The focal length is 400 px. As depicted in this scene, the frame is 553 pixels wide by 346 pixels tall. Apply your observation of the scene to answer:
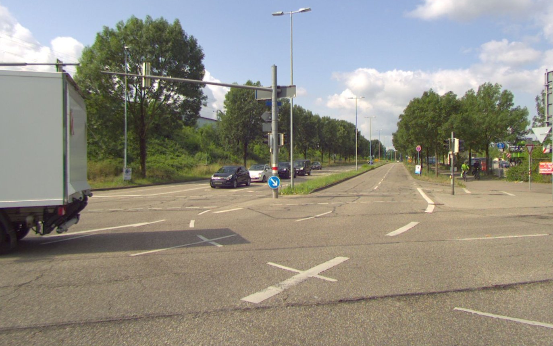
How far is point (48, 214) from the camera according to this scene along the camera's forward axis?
676 cm

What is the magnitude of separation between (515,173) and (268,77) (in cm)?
2766

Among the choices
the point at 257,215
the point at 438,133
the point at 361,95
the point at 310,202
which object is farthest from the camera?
the point at 361,95

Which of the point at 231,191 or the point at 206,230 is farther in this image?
the point at 231,191

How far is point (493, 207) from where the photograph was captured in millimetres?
15909

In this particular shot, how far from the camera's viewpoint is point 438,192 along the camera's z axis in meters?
23.8

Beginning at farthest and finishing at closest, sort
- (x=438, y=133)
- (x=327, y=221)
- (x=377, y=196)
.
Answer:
1. (x=438, y=133)
2. (x=377, y=196)
3. (x=327, y=221)

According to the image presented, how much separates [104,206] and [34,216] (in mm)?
8847

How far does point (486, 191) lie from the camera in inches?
1018

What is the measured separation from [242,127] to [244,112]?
7.82ft

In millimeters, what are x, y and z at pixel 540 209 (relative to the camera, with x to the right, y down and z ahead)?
(9737, 1286, 15123)

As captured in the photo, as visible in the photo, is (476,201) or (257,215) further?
(476,201)

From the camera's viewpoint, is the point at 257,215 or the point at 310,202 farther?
the point at 310,202

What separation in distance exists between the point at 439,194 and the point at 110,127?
79.4 feet

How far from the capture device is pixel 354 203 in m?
17.3

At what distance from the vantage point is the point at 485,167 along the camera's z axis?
158 ft

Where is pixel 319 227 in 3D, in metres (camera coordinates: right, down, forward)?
(1.13, 1.38, 10.67)

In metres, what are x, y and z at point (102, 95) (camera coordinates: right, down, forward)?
(-13.51, -5.77, 30.51)

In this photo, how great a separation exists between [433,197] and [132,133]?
25.6m

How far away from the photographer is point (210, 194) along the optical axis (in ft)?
69.3

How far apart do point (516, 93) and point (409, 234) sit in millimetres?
40540

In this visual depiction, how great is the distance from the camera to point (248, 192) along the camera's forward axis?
74.6ft

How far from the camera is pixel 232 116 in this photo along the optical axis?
5191cm
